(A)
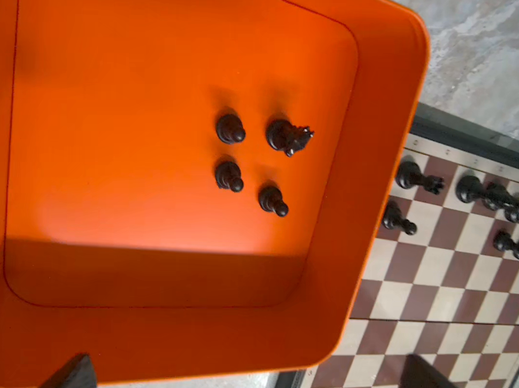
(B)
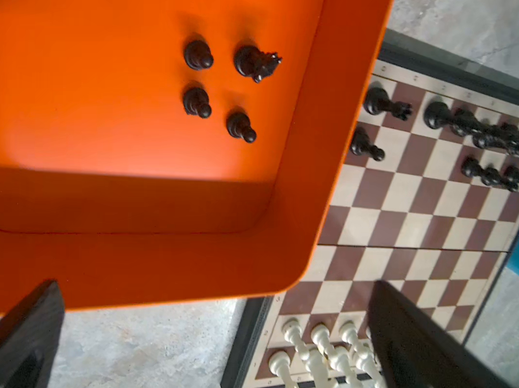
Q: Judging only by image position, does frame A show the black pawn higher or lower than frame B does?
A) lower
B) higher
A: A
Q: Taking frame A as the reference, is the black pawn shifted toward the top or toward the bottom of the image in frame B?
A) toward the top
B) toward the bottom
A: A
